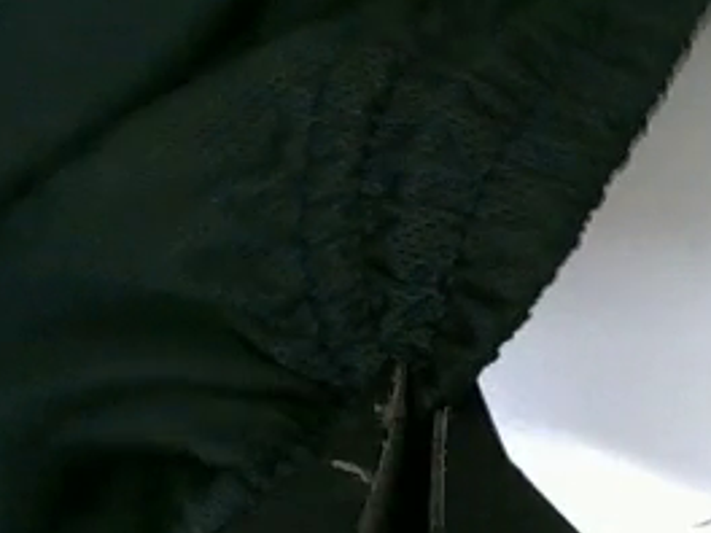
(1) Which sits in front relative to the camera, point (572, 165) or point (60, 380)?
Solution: Point (572, 165)
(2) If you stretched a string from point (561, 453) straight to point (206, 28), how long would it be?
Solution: Approximately 12.4 cm
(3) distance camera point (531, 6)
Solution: Approximately 20.9 cm
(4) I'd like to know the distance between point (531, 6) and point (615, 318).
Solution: Approximately 7.1 cm
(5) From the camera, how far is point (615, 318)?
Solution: Approximately 23.1 cm
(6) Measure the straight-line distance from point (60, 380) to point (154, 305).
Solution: Approximately 3.0 cm
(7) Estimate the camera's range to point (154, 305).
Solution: Approximately 24.2 cm
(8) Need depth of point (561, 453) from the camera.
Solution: Approximately 24.2 cm
